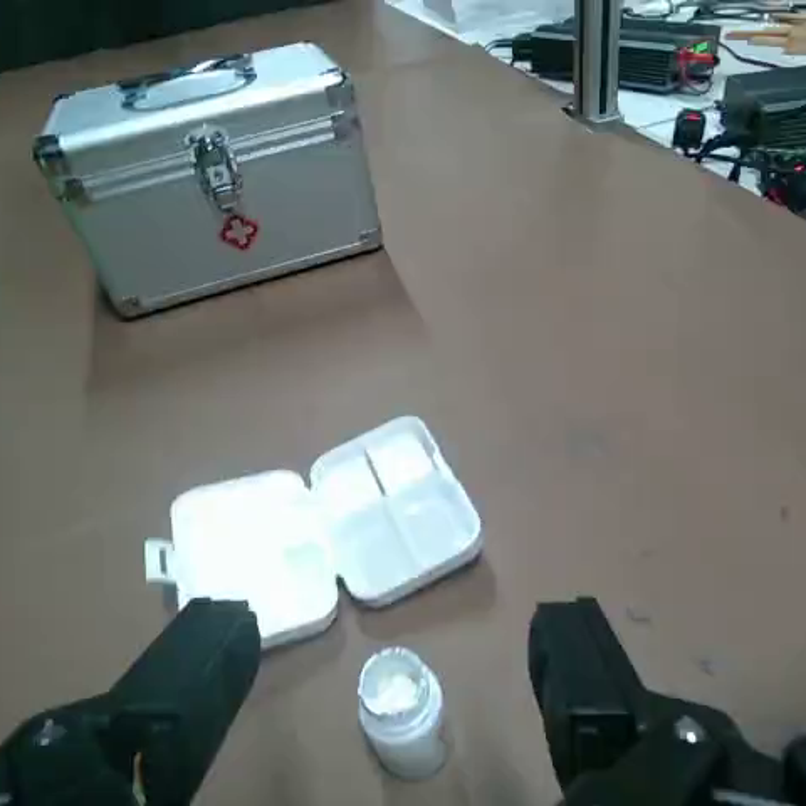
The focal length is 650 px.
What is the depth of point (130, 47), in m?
1.560
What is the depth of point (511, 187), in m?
0.687
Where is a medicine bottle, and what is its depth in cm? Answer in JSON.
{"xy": [400, 714], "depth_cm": 23.6}
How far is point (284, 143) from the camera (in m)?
0.524
